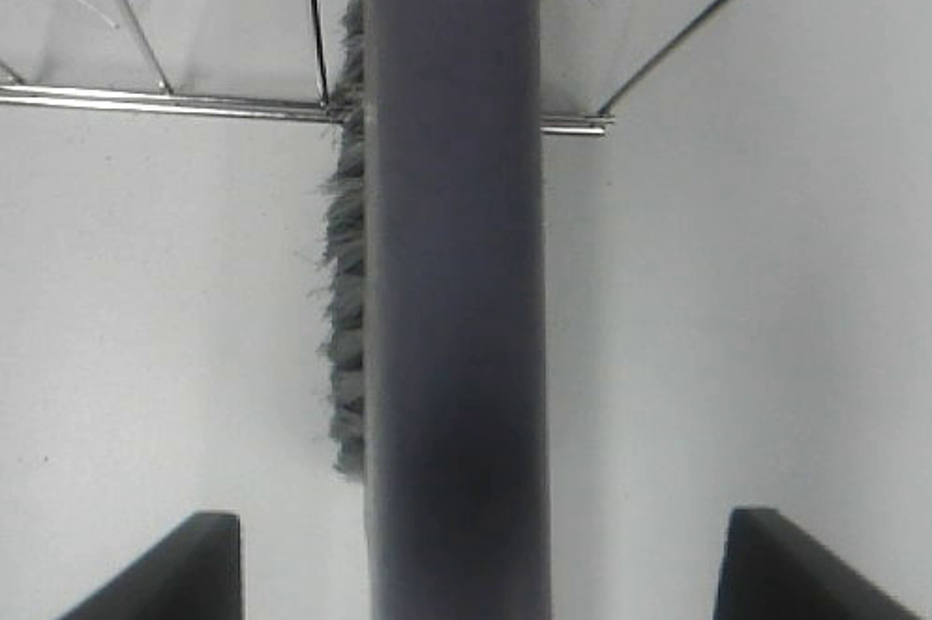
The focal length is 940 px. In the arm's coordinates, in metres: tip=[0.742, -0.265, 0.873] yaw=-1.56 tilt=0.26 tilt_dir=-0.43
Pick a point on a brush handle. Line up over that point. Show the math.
Brush handle: pixel (454, 422)
Where the gripper would land: (459, 512)
Error right in the picture ≈ -0.001 m
Error up in the picture ≈ 0.014 m
Picture right, in the arm's axes = (cos(yaw), sin(yaw)) = (cos(-1.56), sin(-1.56)) = (0.011, -1.000)
Picture up, in the arm's axes = (-sin(yaw), cos(yaw)) = (1.000, 0.011)
Move = error right * picture right + error up * picture up = -0.001 * (0.011, -1.000) + 0.014 * (1.000, 0.011) = (0.014, 0.001) m
New position = tip + move = (0.742, -0.265) + (0.014, 0.001) = (0.756, -0.264) m
Length of the move = sqrt(0.014^2 + 0.001^2) = 0.014 m
Already lined up (within 0.02 m)? 0.014 < 0.02, so yes
